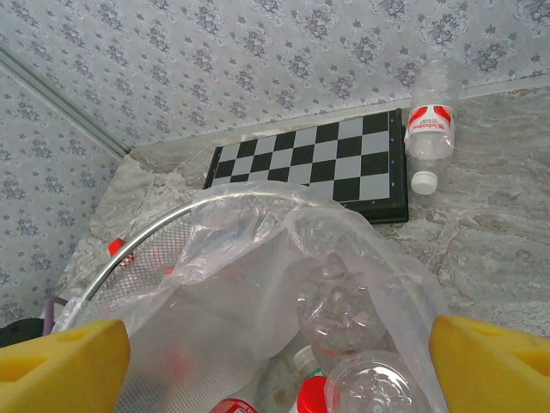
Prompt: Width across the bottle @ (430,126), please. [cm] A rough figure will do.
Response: 6 cm

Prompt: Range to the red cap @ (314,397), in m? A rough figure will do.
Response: 0.24 m

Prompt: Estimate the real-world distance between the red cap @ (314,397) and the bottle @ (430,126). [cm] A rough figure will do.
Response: 37 cm

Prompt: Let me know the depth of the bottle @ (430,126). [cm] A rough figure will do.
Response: 45 cm

